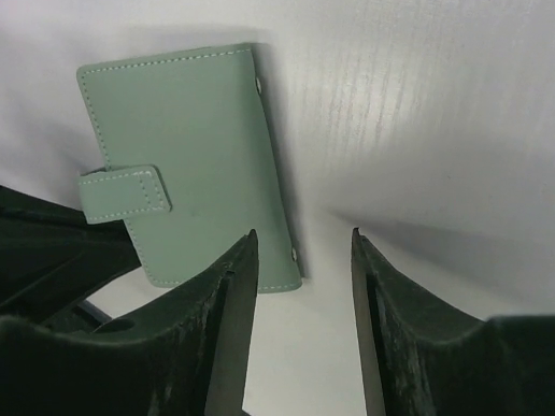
(1) If the image were flipped top to bottom before planning, on which side, right or left, would the green wallet appear?
Solution: Left.
(2) Suppose a grasp at the current spot misses the green wallet. Seen from the camera, which side of the green wallet did the empty grasp land on, left or right?
Solution: Right.
